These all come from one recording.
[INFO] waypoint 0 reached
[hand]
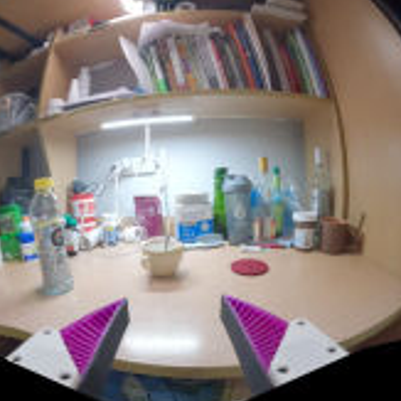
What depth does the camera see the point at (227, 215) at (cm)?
Its depth is about 70.4 centimeters.

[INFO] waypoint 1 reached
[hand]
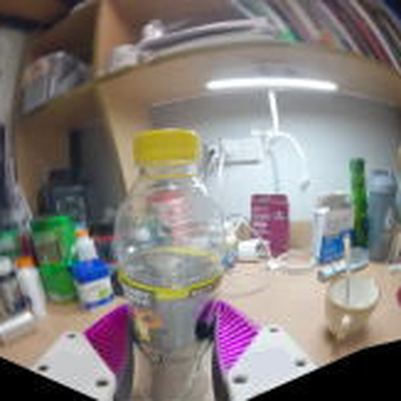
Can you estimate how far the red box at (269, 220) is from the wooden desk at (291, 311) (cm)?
Roughly 26.9 centimeters in a straight line.

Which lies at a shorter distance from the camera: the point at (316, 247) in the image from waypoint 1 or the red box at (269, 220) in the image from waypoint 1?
The point at (316, 247) in the image from waypoint 1 is the nearer one.

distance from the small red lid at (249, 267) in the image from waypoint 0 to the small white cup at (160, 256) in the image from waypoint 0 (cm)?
About 21.6 centimeters.

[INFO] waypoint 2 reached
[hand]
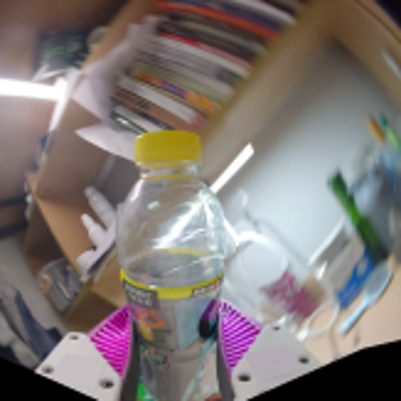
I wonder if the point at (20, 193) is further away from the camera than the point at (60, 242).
yep

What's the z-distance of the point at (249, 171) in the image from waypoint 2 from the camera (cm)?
It's about 69.1 centimeters away.

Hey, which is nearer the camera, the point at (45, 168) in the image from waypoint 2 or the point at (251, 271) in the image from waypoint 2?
The point at (45, 168) in the image from waypoint 2, it seems.

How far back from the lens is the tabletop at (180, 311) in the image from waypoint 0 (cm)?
About 31.9 centimeters.

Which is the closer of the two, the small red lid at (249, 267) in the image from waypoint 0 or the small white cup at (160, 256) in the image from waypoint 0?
The small white cup is the nearer one.

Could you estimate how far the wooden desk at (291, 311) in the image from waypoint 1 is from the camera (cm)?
It's about 30.2 centimeters away.

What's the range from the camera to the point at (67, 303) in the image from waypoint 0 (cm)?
The camera is 30.3 centimeters from the point at (67, 303) in the image from waypoint 0.

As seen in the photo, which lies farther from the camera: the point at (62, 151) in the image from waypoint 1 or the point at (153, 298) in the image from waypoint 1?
That's the point at (62, 151) in the image from waypoint 1.

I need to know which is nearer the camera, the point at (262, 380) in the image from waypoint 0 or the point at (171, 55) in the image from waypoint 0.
The closer one is the point at (262, 380) in the image from waypoint 0.

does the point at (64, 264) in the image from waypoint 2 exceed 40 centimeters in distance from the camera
yep

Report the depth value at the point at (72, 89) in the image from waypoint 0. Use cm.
That's 58.3 centimeters.

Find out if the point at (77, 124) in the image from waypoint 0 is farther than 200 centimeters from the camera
nope

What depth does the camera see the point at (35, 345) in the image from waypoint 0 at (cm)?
5.6 centimeters, roughly.

